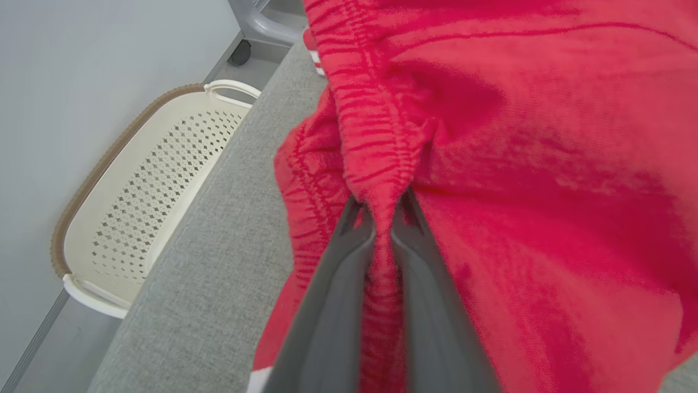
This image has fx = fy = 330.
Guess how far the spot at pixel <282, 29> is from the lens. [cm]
62.7 cm
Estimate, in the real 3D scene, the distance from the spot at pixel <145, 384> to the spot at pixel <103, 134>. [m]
0.403 m
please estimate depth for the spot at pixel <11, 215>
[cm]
36.1 cm
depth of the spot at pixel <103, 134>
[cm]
43.3 cm
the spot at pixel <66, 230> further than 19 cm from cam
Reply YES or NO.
YES
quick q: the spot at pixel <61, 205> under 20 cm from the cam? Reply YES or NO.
NO
